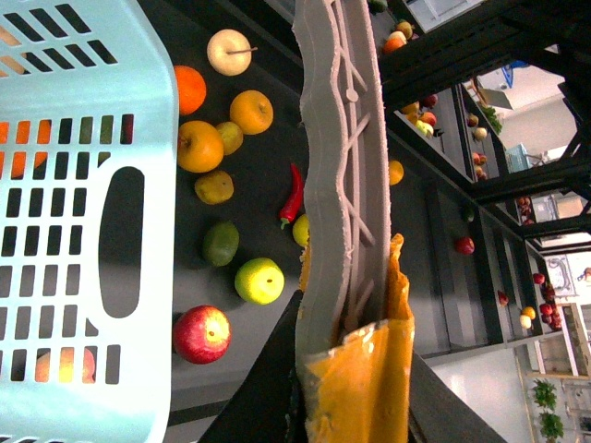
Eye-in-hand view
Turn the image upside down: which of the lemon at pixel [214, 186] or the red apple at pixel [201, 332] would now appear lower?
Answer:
the lemon
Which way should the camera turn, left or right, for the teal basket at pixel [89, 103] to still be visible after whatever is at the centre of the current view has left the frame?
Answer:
left
